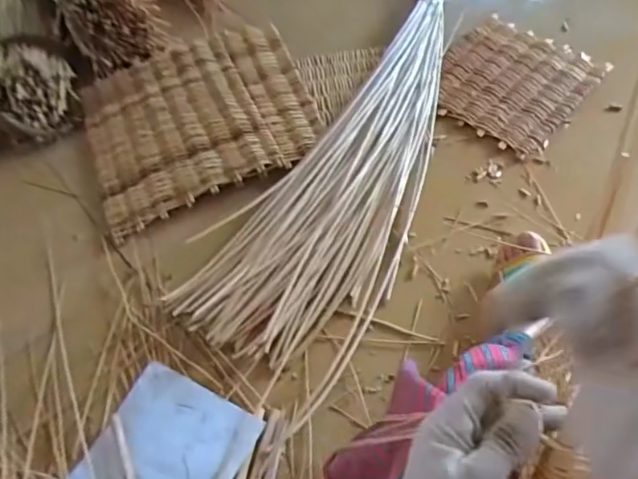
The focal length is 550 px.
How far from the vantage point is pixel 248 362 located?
0.87m

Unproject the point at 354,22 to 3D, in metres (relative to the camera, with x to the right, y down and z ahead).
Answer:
(0.089, -0.540, 1.369)

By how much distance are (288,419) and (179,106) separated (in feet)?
2.21

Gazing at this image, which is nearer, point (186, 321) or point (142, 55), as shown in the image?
point (186, 321)

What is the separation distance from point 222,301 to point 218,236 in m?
0.14

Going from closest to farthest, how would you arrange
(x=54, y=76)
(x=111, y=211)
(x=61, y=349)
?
(x=61, y=349)
(x=111, y=211)
(x=54, y=76)

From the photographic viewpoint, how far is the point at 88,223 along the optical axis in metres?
1.08

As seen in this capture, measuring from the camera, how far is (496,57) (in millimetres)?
1199

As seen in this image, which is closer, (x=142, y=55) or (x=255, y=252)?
(x=255, y=252)

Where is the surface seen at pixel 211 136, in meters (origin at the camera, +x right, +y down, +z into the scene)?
(-0.211, -0.203, 1.080)

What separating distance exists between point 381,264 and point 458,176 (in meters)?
0.26

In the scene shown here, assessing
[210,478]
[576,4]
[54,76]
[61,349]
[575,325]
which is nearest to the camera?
[575,325]

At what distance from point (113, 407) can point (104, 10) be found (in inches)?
31.43

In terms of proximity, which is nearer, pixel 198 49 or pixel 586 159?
pixel 586 159

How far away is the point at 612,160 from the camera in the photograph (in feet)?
3.42

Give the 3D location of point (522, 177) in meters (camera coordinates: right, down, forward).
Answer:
(0.391, -0.119, 1.056)

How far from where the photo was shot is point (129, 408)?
848mm

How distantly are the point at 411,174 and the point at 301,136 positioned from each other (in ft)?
0.76

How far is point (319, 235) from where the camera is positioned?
0.96 metres

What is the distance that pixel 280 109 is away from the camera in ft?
3.72

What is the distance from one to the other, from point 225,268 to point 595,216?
0.66 meters

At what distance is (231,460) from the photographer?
0.79 metres

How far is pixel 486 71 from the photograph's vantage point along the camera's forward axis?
46.38 inches
